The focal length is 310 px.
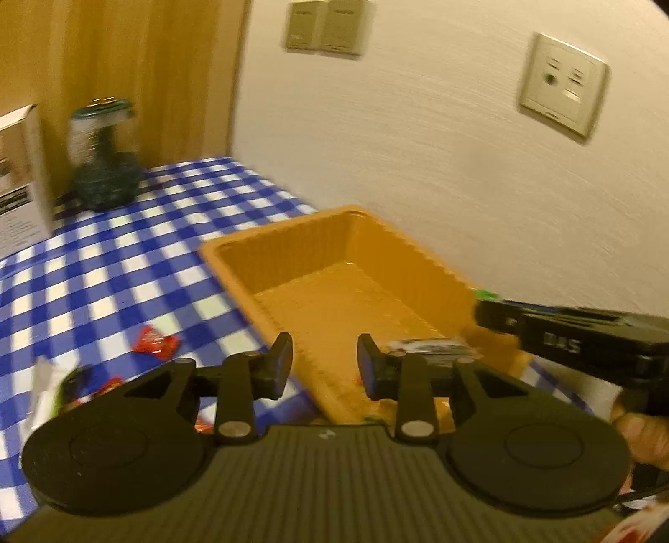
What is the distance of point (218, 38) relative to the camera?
454 millimetres

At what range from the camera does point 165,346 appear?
9.32 inches

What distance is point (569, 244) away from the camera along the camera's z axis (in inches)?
9.69

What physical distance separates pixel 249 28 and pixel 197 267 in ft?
1.586

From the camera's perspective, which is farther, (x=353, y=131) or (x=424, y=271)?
(x=353, y=131)

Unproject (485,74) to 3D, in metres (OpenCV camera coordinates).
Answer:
(0.167, -0.199, 0.250)

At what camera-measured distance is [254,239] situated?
11.71 inches

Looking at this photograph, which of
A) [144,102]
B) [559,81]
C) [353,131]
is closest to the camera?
[559,81]

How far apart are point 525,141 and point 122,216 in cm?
52.4

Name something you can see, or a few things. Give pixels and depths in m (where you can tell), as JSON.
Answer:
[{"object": "clear-wrapped snack", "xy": [431, 349]}, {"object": "orange plastic tray", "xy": [293, 247], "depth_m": 0.335}, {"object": "white carton", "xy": [21, 176]}, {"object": "dark green jar", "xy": [105, 167], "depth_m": 0.358}]

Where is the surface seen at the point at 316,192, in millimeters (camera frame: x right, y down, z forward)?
(-15, -114, 489)

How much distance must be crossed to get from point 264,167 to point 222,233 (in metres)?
0.214

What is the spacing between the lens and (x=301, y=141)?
0.476 metres

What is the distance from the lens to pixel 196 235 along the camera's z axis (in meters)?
0.389

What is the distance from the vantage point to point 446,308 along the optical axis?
0.315 m

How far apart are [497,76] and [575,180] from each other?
0.430 ft

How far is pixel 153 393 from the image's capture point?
2.93 inches
